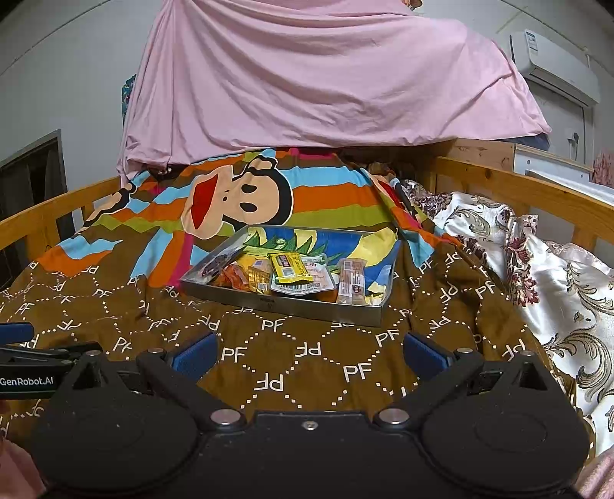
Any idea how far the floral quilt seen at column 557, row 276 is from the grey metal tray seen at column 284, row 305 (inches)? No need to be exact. 16 in
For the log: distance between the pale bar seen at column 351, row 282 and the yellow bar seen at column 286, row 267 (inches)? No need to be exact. 4 in
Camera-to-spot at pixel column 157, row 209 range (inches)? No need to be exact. 28 in
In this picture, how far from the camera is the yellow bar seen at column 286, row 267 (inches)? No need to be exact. 18 in
